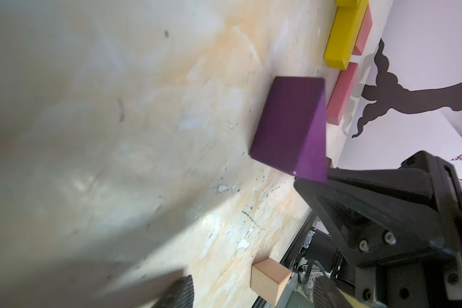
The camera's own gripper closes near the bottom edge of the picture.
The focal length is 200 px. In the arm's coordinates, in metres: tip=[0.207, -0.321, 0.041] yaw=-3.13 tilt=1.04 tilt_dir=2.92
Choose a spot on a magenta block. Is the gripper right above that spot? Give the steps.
Magenta block: at (288, 145)
Spot straight below the gripper: (203, 257)
Error right in the image ≈ 0.042 m
Error up in the image ≈ 0.051 m
Image right, in the arm's axes = (cos(yaw), sin(yaw)) = (cos(-3.13), sin(-3.13)) = (-1.000, -0.012)
Image up, in the arm's axes = (-sin(yaw), cos(yaw)) = (0.012, -1.000)
Move = error right * image right + error up * image up = 0.042 * (-1.000, -0.012) + 0.051 * (0.012, -1.000) = (-0.041, -0.052) m
Goal = tip + move = (0.207, -0.321) + (-0.041, -0.052) = (0.166, -0.373) m
Length of the move = sqrt((-0.041)^2 + (-0.052)^2) = 0.066 m
Lined up (within 0.02 m)? 0.066 >= 0.02, so no
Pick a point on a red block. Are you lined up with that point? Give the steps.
Red block: at (347, 78)
Spot straight below the gripper: (203, 257)
Error right in the image ≈ 0.227 m
Error up in the image ≈ 0.035 m
Image right, in the arm's axes = (cos(yaw), sin(yaw)) = (cos(-3.13), sin(-3.13)) = (-1.000, -0.012)
Image up, in the arm's axes = (-sin(yaw), cos(yaw)) = (0.012, -1.000)
Move = error right * image right + error up * image up = 0.227 * (-1.000, -0.012) + 0.035 * (0.012, -1.000) = (-0.227, -0.038) m
Goal = tip + move = (0.207, -0.321) + (-0.227, -0.038) = (-0.020, -0.359) m
Length of the move = sqrt((-0.227)^2 + (-0.038)^2) = 0.230 m
Lined up (within 0.02 m)? 0.230 >= 0.02, so no
